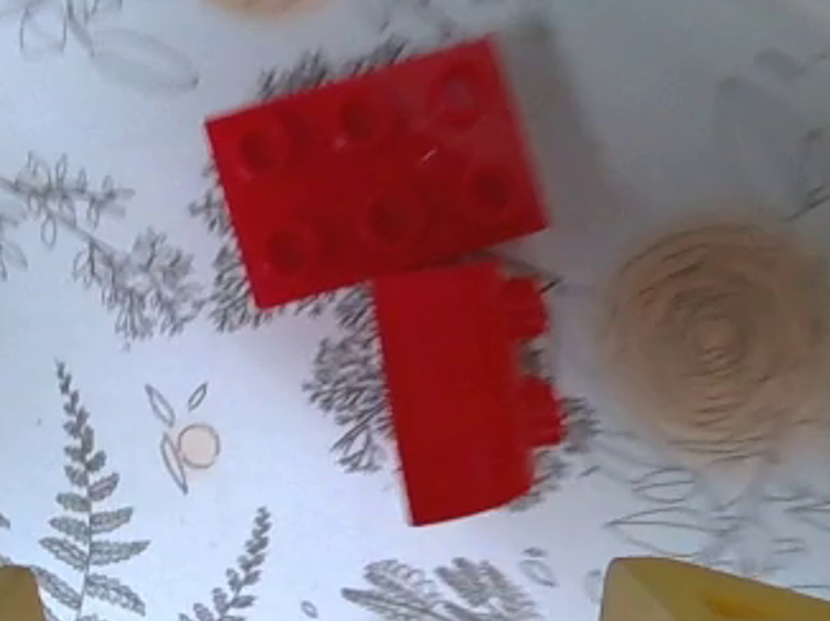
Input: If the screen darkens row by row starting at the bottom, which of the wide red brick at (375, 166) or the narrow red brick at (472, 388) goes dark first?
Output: the narrow red brick
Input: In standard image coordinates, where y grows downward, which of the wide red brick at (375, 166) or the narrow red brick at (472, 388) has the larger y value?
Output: the narrow red brick
